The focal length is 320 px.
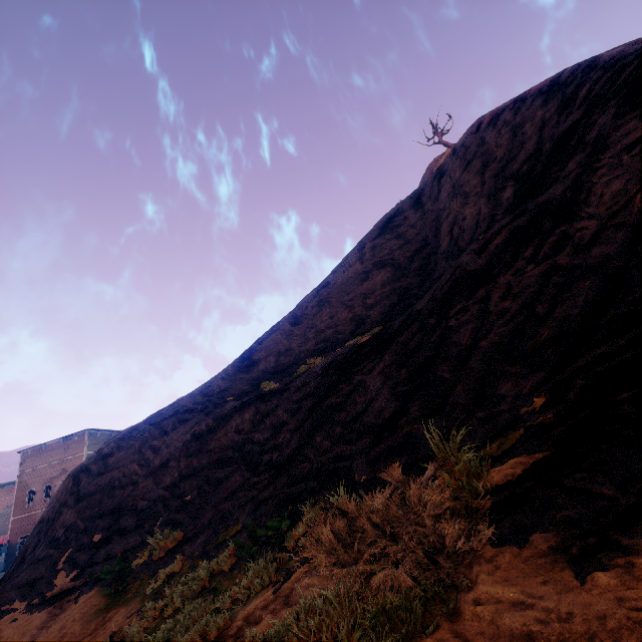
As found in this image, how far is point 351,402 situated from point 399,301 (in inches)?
231

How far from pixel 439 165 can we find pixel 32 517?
43572mm

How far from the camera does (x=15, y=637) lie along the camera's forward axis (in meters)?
6.14

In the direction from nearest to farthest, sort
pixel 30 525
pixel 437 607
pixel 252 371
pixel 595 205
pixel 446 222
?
pixel 437 607
pixel 595 205
pixel 446 222
pixel 252 371
pixel 30 525

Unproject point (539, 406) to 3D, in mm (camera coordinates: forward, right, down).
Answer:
(2857, 1942, 763)

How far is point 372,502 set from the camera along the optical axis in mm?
2781

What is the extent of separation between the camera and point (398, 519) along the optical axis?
195 cm

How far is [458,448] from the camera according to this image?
346 cm

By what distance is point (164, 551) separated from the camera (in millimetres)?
7074

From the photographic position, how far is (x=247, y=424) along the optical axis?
33.9ft

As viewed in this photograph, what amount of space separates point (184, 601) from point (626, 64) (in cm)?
1127

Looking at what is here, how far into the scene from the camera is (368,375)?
23.8 feet

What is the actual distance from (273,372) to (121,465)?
665 centimetres

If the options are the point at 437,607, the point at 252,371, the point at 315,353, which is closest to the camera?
the point at 437,607

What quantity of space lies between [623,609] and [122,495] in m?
13.2

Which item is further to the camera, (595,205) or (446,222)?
(446,222)

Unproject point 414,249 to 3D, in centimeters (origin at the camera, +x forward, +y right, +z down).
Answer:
(1281, 374, -286)

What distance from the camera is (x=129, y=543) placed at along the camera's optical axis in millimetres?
8312

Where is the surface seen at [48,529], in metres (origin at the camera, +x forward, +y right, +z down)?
(11.10, -9.42, 7.20)

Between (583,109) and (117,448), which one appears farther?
(117,448)

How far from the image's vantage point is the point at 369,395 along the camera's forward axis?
21.5ft

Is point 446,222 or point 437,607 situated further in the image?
point 446,222

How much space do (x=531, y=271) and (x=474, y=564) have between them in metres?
4.01
